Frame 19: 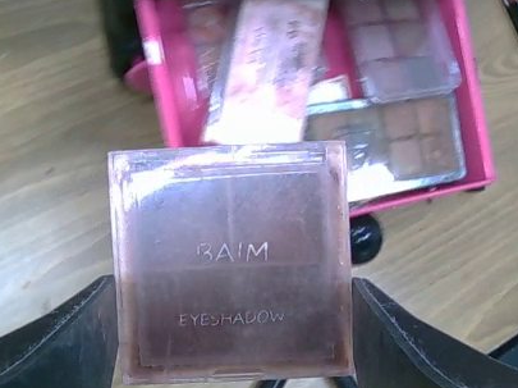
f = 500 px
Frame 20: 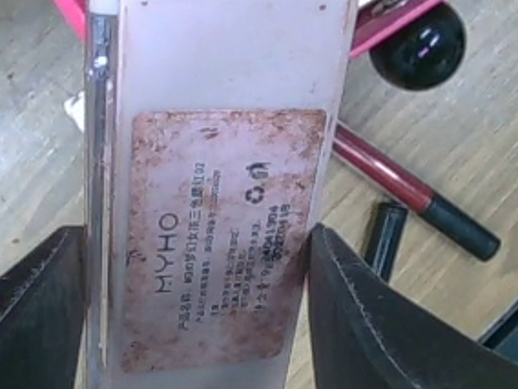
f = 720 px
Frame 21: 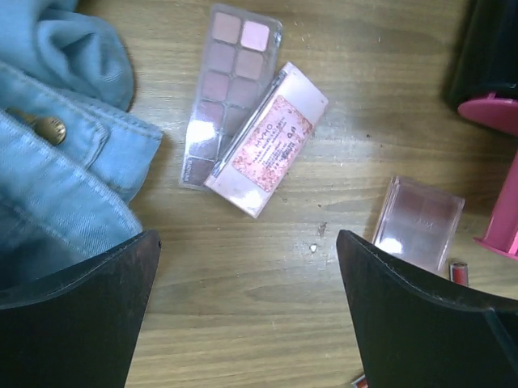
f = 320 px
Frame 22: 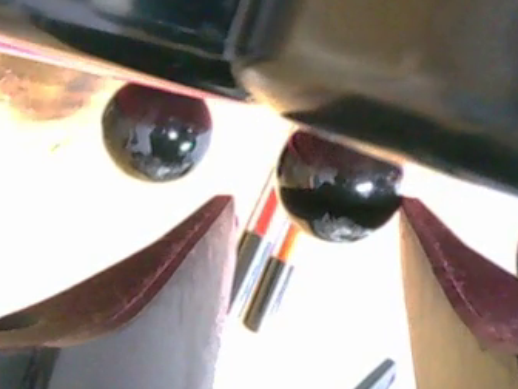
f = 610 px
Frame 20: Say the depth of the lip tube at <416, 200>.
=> Roughly 0.308 m
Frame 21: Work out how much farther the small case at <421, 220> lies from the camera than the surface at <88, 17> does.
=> Roughly 0.067 m
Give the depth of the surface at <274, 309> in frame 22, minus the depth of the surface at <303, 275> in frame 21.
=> 0.062 m
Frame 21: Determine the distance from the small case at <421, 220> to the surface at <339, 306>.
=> Roughly 0.099 m
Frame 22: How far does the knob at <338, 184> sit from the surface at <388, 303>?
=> Roughly 0.373 m
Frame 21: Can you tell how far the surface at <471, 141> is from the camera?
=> Roughly 0.270 m
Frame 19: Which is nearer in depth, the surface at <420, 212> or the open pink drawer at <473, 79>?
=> The open pink drawer at <473, 79>
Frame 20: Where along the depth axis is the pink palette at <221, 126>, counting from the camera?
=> Roughly 0.126 m
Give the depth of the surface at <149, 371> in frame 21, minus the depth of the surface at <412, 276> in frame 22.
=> 0.123 m
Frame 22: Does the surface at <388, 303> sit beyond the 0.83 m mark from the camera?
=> No
